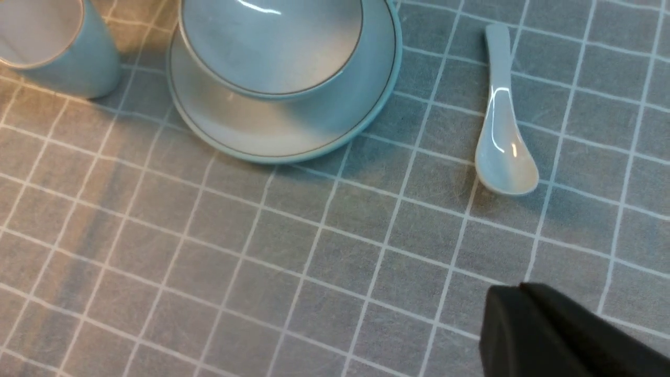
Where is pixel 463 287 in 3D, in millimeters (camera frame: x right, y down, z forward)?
(81, 61, 324)

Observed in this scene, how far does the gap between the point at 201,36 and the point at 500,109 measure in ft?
0.707

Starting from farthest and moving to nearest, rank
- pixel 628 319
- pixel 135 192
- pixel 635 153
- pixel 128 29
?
pixel 128 29, pixel 135 192, pixel 635 153, pixel 628 319

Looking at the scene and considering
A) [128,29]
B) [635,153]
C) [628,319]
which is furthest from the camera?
[128,29]

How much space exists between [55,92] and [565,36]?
41.1 centimetres

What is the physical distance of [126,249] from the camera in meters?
0.357

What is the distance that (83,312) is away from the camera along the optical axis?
0.349 meters

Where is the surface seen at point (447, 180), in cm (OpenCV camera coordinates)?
(7.4, -1.2, 34.3)

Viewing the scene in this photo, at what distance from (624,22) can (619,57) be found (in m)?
0.030

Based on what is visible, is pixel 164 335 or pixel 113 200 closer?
pixel 164 335

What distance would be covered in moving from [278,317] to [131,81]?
9.02 inches

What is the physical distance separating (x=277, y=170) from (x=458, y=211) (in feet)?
0.449

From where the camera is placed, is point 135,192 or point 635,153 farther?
point 135,192

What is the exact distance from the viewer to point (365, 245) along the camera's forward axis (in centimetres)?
33.9

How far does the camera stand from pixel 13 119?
1.303 ft

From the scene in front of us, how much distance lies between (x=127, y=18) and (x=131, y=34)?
17mm

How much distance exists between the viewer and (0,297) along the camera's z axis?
359mm

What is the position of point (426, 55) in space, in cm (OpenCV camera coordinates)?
(6.4, -11.1, 36.9)

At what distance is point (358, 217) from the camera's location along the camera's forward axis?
0.344 m

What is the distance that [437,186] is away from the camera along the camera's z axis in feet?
1.125

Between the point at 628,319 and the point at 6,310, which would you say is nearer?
the point at 628,319

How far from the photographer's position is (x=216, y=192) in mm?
360

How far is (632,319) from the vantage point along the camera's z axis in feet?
1.010
